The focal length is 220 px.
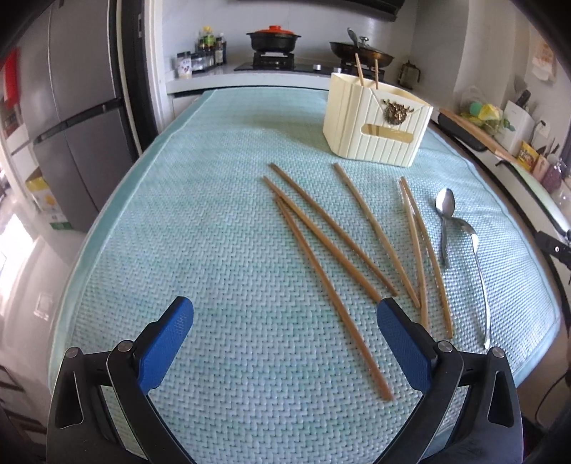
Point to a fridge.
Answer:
[71, 107]

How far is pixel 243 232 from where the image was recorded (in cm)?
21.9

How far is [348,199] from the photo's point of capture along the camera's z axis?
0.868 feet

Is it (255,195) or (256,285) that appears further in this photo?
(255,195)

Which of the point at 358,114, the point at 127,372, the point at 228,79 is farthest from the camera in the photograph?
the point at 228,79

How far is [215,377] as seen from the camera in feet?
0.422

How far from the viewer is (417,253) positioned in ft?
0.670

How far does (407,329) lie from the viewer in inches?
3.03

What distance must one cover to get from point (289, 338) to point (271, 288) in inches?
1.80

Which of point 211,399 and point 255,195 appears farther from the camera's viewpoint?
point 255,195

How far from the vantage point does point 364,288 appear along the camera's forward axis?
7.25 inches

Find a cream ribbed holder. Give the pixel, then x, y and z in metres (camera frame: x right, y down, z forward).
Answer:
(375, 125), at (0.139, -0.168, 0.285)

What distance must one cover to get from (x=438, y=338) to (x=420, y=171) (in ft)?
1.025

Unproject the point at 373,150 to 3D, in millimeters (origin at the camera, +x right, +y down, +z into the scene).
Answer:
(146, -140, 319)

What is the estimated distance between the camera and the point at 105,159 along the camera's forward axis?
28.21 inches

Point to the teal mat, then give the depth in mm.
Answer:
(178, 214), 231 mm

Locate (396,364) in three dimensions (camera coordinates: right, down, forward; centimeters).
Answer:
(9.0, 10.1, 13.7)

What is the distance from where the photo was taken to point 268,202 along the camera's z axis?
0.251 meters

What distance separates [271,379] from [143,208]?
238mm

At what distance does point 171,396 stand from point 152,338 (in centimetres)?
9.1
